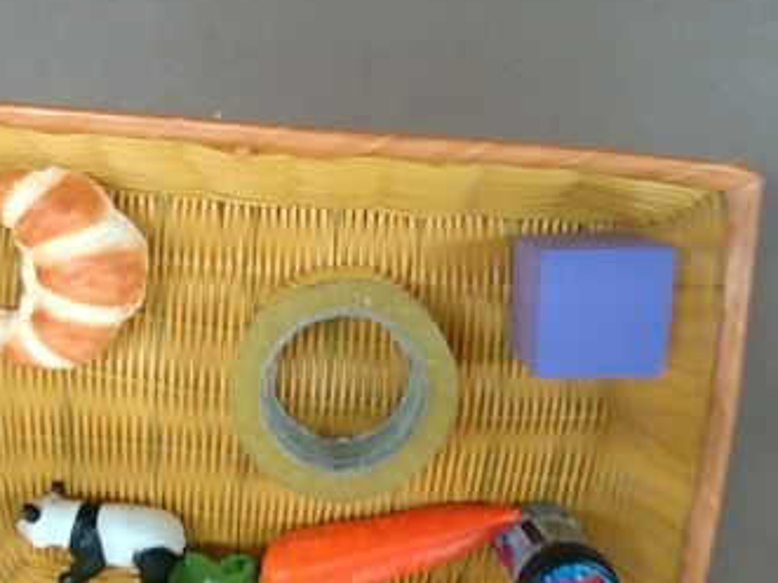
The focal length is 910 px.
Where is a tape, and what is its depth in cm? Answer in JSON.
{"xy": [320, 466], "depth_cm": 45.7}
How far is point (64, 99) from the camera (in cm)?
45.8
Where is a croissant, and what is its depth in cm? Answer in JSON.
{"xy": [85, 259], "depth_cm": 42.7}
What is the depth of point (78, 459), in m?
0.506
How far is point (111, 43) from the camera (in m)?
0.450
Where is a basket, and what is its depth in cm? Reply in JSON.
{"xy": [245, 208], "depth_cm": 46.9}
